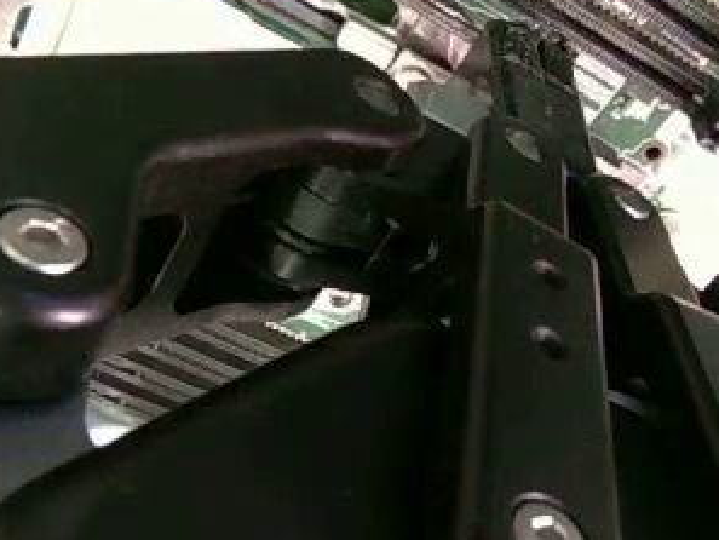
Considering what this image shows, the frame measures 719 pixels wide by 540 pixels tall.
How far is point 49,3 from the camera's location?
15.5cm

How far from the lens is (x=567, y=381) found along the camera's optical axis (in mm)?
84

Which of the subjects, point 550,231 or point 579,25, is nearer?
point 550,231

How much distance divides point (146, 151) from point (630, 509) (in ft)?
0.18

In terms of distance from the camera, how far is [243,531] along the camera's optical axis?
0.07 meters

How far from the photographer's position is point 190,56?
107mm

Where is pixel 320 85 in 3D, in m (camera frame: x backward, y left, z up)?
(-0.115, 0.004, 0.022)

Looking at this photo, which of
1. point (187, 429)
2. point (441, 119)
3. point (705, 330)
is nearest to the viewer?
point (187, 429)

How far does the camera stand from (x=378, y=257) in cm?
11.8

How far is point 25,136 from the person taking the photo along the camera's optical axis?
0.279 feet

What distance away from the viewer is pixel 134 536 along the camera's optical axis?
2.48 inches

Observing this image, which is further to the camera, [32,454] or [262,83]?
[262,83]

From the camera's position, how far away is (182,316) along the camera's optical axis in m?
0.11

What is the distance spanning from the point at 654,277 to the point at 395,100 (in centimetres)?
3.9

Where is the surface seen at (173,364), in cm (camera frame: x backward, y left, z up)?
(-20.9, 3.9, -2.0)

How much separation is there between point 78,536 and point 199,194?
46 mm

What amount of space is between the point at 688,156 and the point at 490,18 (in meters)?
0.04

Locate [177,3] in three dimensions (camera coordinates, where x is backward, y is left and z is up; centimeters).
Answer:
(-15.2, 2.8, 4.1)

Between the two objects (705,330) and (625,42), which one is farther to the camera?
(625,42)

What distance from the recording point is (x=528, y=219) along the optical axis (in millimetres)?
106

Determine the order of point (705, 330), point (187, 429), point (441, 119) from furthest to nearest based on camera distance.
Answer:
point (441, 119)
point (705, 330)
point (187, 429)

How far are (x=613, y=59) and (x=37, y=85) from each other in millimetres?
98

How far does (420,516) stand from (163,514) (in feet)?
0.07
